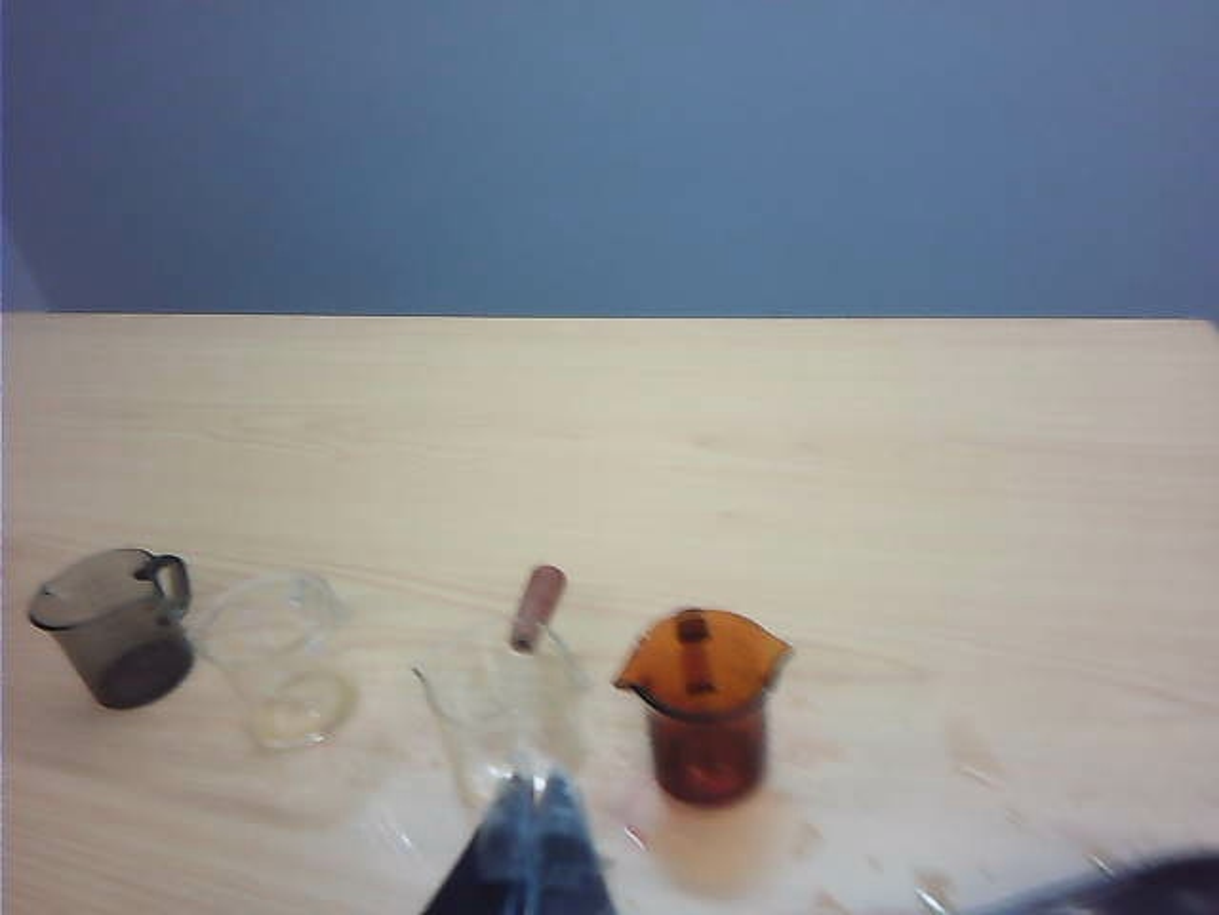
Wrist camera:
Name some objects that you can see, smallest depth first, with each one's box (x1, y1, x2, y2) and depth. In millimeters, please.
amber glass measuring cup: [615, 610, 790, 804]; 368 mm
clear glass cup: [413, 618, 589, 806]; 408 mm
gray glass cup: [29, 549, 192, 709]; 410 mm
clear glass cup: [190, 572, 356, 749]; 473 mm

